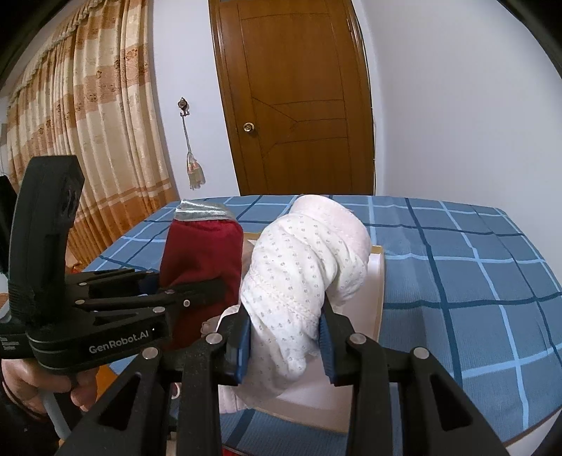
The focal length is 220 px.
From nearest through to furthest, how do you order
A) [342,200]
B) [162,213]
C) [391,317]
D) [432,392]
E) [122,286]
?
[432,392]
[122,286]
[391,317]
[342,200]
[162,213]

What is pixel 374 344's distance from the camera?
0.229 feet

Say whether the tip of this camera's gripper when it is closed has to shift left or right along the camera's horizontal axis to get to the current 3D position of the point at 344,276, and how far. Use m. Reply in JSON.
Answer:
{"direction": "right", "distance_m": 0.032}

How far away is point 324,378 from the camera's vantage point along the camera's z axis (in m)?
0.181

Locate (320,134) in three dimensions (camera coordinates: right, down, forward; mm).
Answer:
(221, -650, 1186)

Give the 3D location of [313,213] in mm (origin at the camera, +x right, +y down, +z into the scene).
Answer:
(17, -16, 121)

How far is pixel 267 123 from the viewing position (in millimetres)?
1143

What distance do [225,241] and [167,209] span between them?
2.163 ft

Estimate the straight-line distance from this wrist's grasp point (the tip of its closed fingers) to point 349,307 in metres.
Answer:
0.153

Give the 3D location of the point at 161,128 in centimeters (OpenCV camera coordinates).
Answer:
(-77.8, -72.0, 108.3)

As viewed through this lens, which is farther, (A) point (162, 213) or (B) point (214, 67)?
(B) point (214, 67)

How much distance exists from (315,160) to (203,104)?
2.592 feet

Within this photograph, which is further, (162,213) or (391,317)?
(162,213)

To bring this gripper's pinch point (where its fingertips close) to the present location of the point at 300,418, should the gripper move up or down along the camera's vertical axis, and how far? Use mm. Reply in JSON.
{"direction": "down", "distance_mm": 124}

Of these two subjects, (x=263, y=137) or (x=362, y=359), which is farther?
(x=263, y=137)

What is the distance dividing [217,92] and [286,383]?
54.70 inches

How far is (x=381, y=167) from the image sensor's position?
1.287 m

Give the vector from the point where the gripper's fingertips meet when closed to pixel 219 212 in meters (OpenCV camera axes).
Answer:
(-0.053, -0.060, 0.039)

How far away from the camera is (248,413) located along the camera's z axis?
15.6cm

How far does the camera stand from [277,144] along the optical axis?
1215 mm

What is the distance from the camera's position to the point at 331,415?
14.6 centimetres

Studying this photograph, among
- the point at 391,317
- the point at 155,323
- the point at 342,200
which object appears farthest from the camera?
the point at 342,200

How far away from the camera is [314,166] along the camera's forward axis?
1289 millimetres

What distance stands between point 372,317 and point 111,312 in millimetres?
247

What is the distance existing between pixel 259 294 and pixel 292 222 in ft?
0.138

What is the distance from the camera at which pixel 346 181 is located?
4.404 ft

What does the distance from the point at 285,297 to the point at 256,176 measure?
1.312 m
